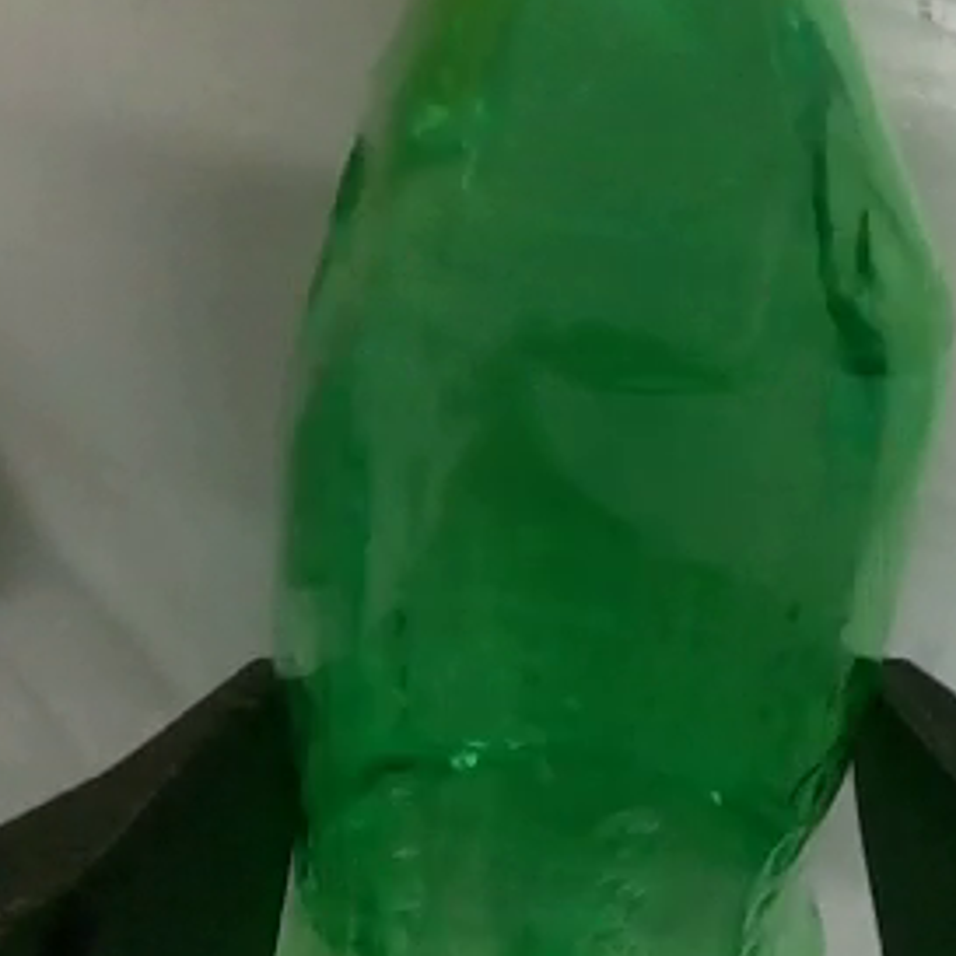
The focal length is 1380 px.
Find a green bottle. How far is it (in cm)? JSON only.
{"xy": [625, 355], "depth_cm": 11.9}
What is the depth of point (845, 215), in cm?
12.2
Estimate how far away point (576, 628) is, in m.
0.128
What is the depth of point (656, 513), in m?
0.125
